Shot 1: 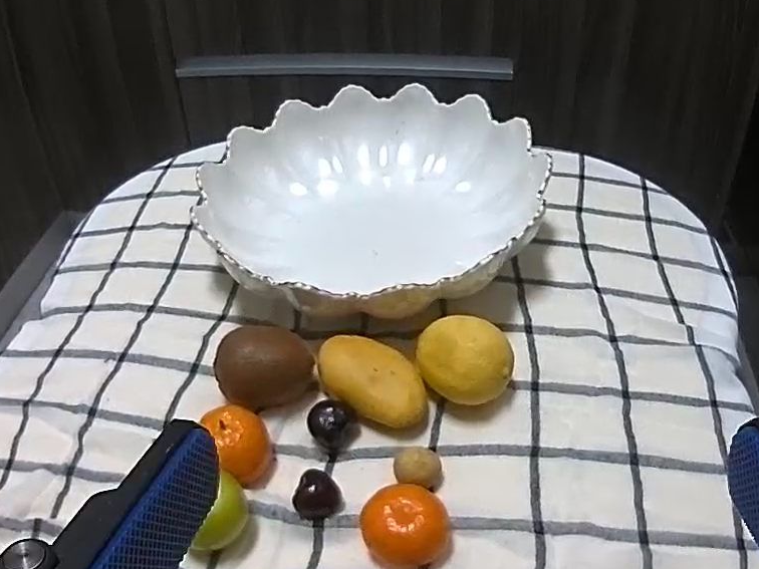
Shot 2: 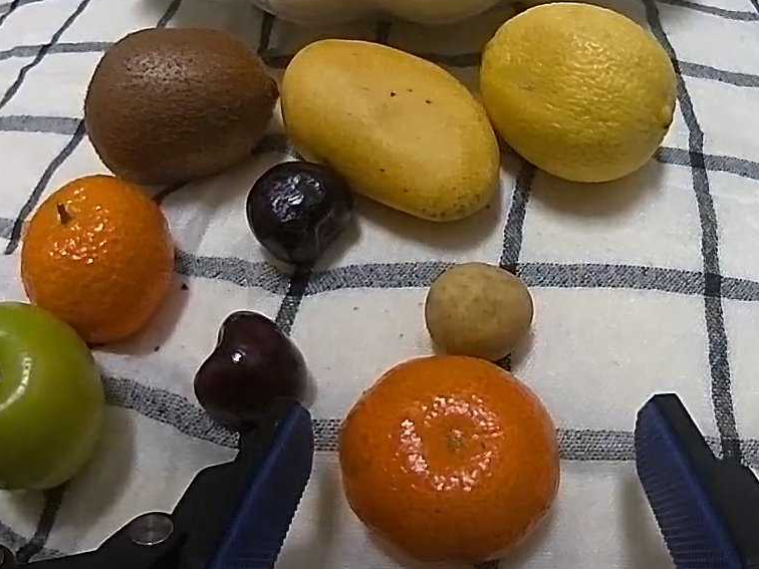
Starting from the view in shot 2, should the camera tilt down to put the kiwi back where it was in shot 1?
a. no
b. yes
a
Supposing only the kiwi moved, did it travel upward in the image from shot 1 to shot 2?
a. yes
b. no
a
